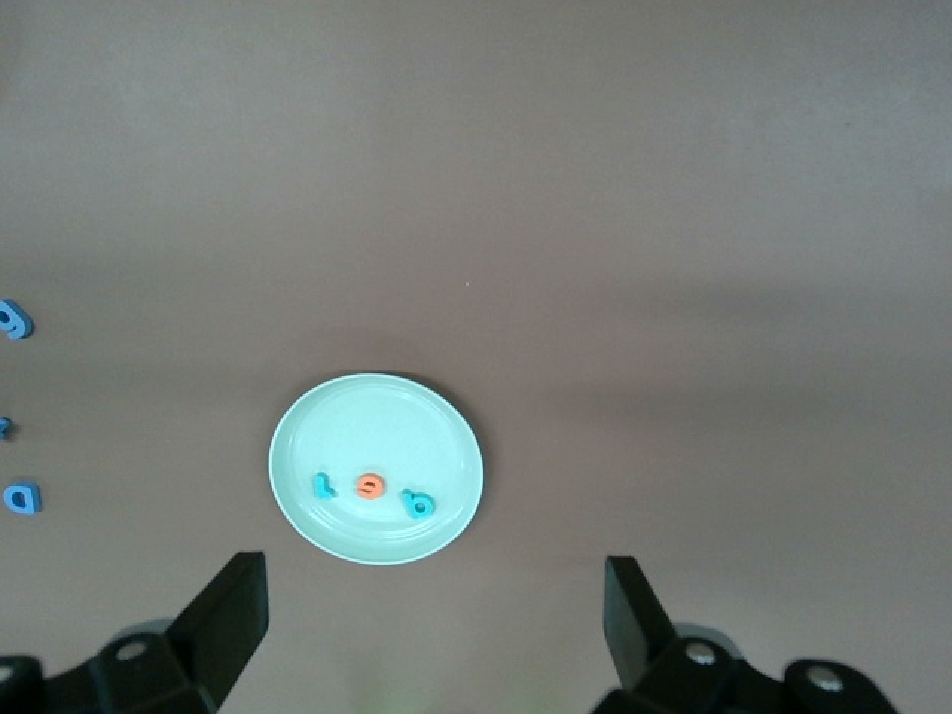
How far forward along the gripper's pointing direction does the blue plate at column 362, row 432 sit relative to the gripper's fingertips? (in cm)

roughly 37.4 cm

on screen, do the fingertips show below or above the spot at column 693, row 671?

above

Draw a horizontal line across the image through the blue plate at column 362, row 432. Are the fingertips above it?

no

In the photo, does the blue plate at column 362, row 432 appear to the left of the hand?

yes

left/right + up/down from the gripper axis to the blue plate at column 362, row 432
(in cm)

9.6 cm left, 5.2 cm down

